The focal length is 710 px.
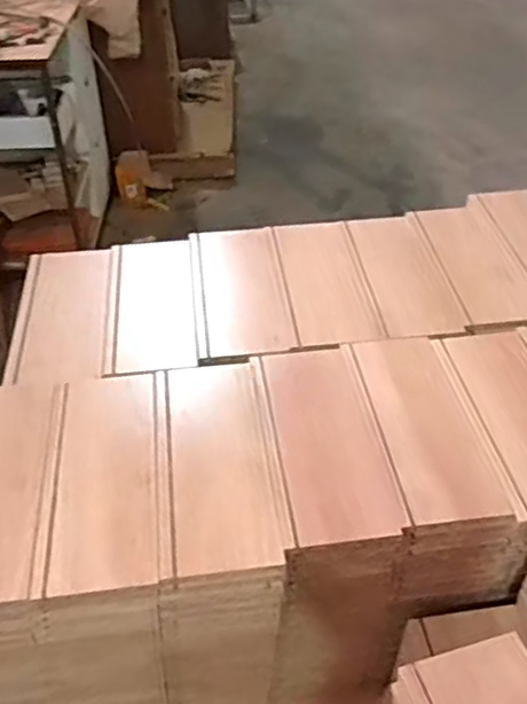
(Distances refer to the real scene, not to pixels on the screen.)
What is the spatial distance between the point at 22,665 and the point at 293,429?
38.7 centimetres

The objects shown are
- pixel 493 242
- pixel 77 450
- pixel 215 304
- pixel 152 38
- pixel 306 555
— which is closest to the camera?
pixel 306 555

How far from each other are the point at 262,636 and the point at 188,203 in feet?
7.16

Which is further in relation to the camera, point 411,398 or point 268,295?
point 268,295

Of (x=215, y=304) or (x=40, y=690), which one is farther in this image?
(x=215, y=304)

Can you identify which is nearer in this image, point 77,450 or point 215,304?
point 77,450

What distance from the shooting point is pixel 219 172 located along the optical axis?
2.85m

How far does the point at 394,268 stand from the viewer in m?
1.10

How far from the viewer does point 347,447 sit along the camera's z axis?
2.766ft

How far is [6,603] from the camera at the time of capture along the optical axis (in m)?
0.70

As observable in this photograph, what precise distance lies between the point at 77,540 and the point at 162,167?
7.134 feet

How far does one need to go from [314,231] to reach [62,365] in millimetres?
477

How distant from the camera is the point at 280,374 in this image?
3.053 ft

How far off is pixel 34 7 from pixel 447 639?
2.17 m

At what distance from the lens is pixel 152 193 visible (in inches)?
107.18

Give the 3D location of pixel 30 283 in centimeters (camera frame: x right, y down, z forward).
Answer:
(-35.7, -10.4, 108.3)

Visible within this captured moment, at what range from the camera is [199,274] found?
1088 mm

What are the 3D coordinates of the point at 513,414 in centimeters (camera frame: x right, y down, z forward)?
(31.0, 7.7, 88.5)

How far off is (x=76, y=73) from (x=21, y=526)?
181.1cm

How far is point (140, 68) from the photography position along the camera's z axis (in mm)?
2509

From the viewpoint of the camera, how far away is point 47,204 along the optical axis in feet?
7.31

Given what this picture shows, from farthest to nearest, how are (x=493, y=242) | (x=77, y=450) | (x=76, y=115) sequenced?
1. (x=76, y=115)
2. (x=493, y=242)
3. (x=77, y=450)

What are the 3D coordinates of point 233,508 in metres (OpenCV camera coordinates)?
(-0.033, 0.169, 0.778)
